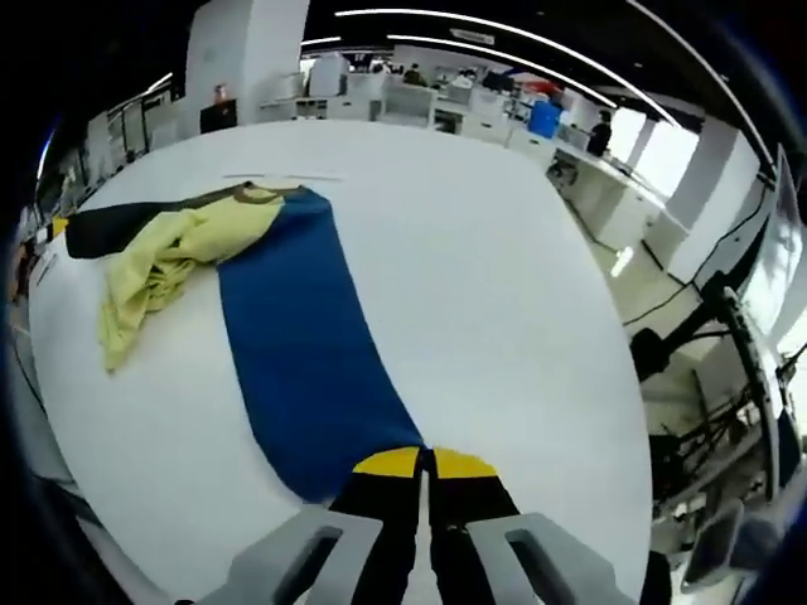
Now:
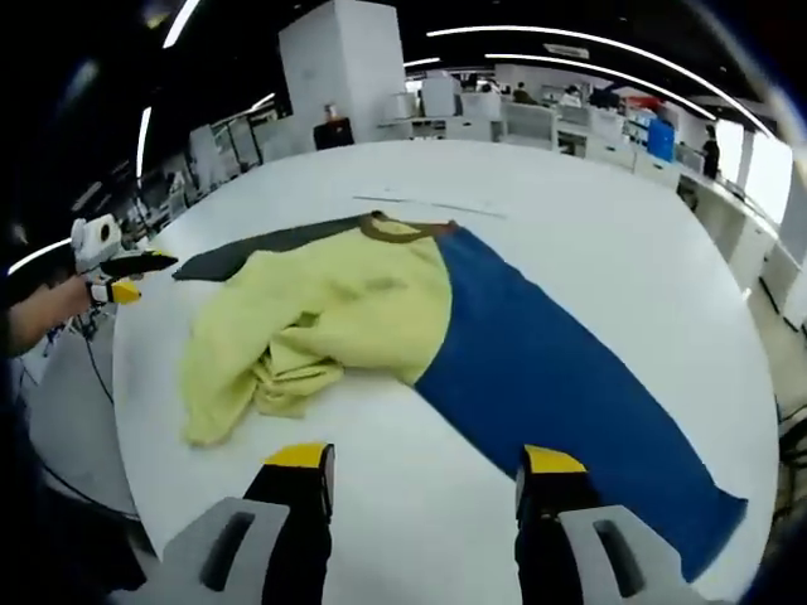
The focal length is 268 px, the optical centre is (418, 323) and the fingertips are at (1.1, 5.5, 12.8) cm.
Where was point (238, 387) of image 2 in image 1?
[139, 298]
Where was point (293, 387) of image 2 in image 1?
[174, 278]
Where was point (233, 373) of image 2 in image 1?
[135, 290]
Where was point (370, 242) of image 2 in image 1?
[237, 206]
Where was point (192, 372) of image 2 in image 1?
[105, 306]
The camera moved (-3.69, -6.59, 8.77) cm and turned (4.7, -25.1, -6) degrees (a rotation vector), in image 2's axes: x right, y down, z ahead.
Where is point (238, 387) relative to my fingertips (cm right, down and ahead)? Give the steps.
In image 1: (139, 298)
Lens distortion: too large to triangulate
Depth by eye ≈ 16.0 cm
Right of the camera ≈ -13.1 cm
Down from the camera ≈ 4.7 cm
From the fingertips = (right, down, depth) - fingertips = (-13.1, 4.7, 16.0) - (1.1, 5.5, 12.8) = (-14.2, -0.8, 3.2) cm
If I closed now, would that point be between the fingertips? no
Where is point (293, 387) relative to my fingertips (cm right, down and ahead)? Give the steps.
In image 1: (174, 278)
Lens distortion: too large to triangulate
Depth by eye ≈ 16.3 cm
Right of the camera ≈ -8.4 cm
Down from the camera ≈ 4.3 cm
From the fingertips = (right, down, depth) - fingertips = (-8.4, 4.3, 16.3) - (1.1, 5.5, 12.8) = (-9.5, -1.2, 3.5) cm
If I closed now, would that point be between the fingertips? no
